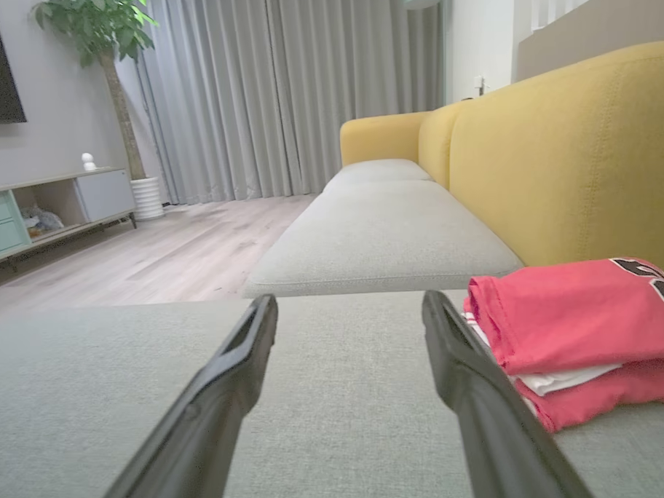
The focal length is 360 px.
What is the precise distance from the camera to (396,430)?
24.0cm

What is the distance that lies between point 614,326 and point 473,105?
3.953 feet

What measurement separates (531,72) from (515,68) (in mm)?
191

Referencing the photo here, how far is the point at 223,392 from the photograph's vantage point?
7.4 cm

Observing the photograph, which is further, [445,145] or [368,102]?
[368,102]

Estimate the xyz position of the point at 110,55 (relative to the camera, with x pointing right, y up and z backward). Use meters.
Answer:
(-1.773, 1.547, -2.998)

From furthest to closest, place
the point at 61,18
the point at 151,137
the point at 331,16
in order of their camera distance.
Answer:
the point at 151,137
the point at 331,16
the point at 61,18

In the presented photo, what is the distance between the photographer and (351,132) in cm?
283.4

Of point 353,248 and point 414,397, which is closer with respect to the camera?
point 414,397

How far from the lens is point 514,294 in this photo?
0.32m

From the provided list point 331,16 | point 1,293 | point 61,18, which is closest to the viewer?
point 1,293

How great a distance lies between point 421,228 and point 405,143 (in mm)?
2118

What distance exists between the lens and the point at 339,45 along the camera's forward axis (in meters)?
3.43

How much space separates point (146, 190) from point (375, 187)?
2570mm

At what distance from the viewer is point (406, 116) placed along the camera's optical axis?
2766mm

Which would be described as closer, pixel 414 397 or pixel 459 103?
pixel 414 397

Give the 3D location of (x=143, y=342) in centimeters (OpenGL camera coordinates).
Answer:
(-21.3, -10.6, -40.6)

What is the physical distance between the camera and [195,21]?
3.52 meters

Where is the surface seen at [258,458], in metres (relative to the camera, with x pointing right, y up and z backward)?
(-0.049, -0.141, -0.233)

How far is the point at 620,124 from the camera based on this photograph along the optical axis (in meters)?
0.48

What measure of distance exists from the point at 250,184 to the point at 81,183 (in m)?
1.65

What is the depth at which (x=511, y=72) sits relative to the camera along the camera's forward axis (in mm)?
1629

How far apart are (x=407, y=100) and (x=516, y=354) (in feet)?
11.82
